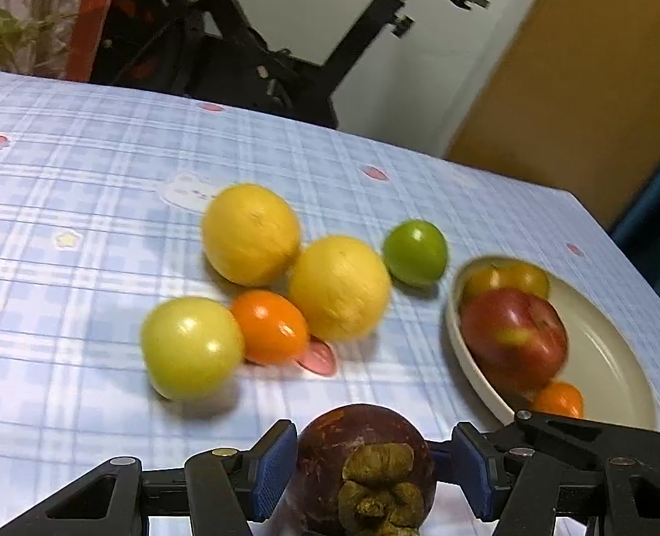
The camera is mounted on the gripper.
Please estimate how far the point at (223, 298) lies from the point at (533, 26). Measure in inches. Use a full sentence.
Taking depth into account, the point at (223, 298) and the point at (533, 26) are 23.8 inches apart.
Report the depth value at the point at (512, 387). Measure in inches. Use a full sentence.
From the lens, the point at (512, 387) is about 9.6 inches away.
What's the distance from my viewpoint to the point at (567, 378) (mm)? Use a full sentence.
The distance between the lens and the point at (567, 378) is 305 millimetres.
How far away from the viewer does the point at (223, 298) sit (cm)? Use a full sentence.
Seen from the camera, the point at (223, 298) lies at a depth of 25.7 centimetres.
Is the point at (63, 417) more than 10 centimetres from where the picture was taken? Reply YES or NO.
YES.
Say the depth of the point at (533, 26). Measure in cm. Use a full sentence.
The point at (533, 26) has a depth from the camera of 57.0 centimetres.
